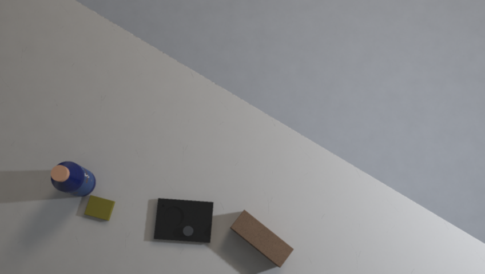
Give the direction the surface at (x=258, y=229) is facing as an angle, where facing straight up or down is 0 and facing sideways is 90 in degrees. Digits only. 0
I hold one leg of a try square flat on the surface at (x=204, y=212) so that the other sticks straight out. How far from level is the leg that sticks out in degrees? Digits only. 90
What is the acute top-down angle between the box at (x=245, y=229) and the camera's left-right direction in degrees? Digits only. 38
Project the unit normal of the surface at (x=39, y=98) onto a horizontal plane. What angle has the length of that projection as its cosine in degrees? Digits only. 90
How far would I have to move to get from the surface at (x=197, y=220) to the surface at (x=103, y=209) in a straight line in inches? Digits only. 7.9
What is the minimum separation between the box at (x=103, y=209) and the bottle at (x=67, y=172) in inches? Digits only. 0.2
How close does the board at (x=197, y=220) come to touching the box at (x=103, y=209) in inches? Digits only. 3.6
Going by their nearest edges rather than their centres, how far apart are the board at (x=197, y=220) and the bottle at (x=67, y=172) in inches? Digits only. 5.5
